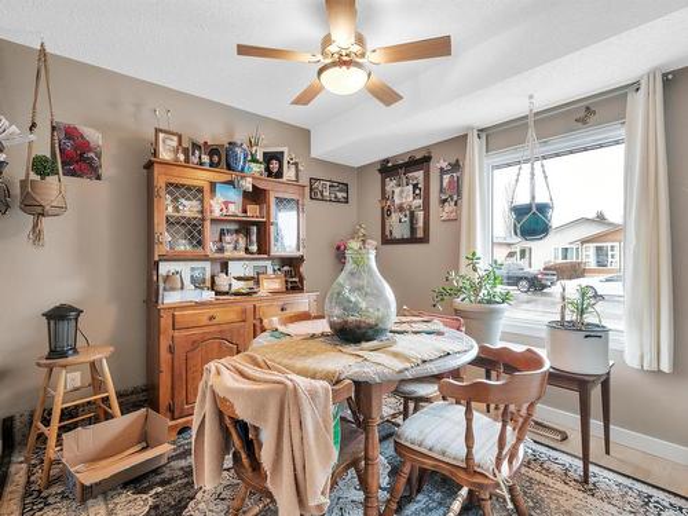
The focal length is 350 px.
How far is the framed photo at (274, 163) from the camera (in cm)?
305.5
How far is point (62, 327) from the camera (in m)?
1.947
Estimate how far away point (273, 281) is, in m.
3.094
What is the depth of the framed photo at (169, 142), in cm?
248.4
